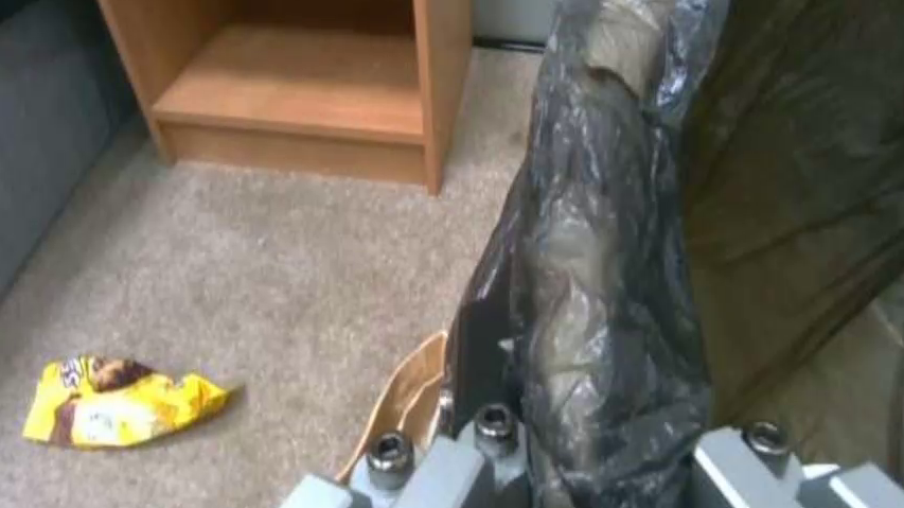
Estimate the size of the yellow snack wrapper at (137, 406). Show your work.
Real span ≈ 16.6 cm
Edges: (35, 396), (209, 414)
Apparent span = √((209 - 35)² + (414 - 396)²) = 175 px
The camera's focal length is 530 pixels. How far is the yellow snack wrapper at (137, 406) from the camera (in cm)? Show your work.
Distance from the camera = focal length · real span / apparent span = 530 · 16.6 / 175 = 50.3 cm
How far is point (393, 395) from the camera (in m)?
0.44
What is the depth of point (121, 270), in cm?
61.0
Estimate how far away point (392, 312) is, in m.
0.57
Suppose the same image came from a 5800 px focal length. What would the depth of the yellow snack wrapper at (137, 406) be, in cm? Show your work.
Distance from the camera = focal length · real span / apparent span = 5800 · 16.6 / 175 = 550.2 cm
